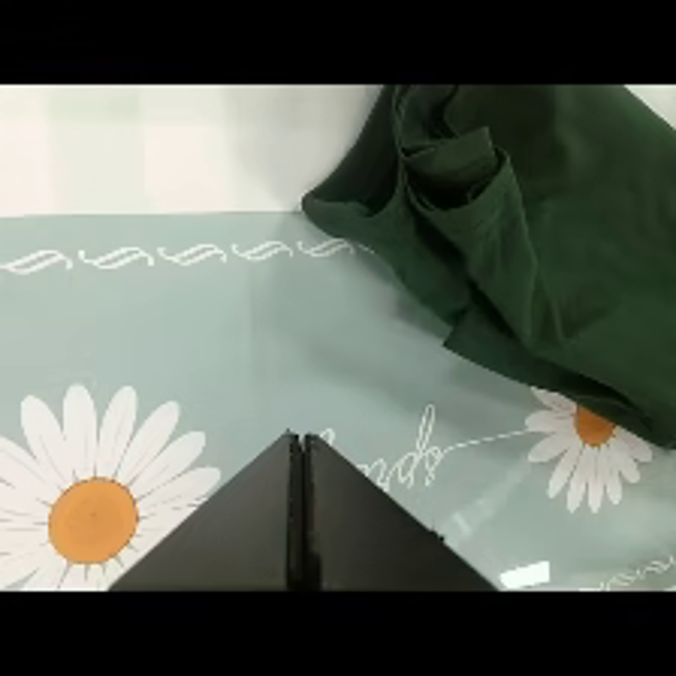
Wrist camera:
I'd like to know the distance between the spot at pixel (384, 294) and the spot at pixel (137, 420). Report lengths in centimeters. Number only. 14.4
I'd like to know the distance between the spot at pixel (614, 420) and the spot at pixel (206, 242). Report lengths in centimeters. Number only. 29.0
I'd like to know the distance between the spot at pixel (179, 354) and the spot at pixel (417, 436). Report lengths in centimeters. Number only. 14.3
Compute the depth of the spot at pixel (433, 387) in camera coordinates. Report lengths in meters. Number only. 0.401
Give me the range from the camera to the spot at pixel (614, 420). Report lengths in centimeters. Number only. 46.5
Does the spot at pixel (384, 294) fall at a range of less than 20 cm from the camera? No
